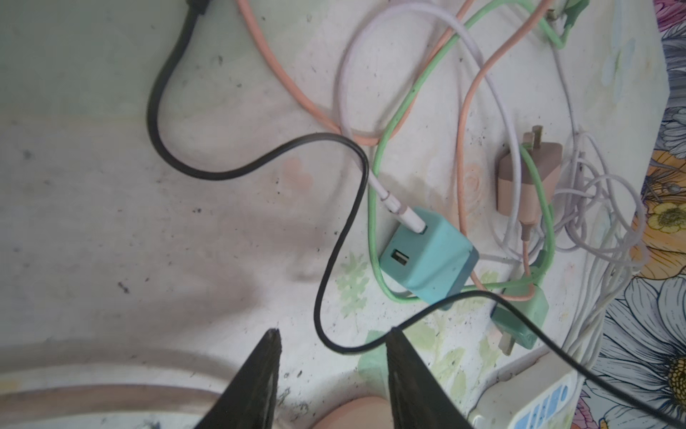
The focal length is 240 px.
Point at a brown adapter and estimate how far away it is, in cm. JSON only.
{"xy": [546, 152], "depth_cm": 17.2}
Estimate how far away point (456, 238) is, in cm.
12.9
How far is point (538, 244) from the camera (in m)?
0.25
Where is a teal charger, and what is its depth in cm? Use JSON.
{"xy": [430, 261], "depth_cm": 12.4}
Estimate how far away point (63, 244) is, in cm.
7.4
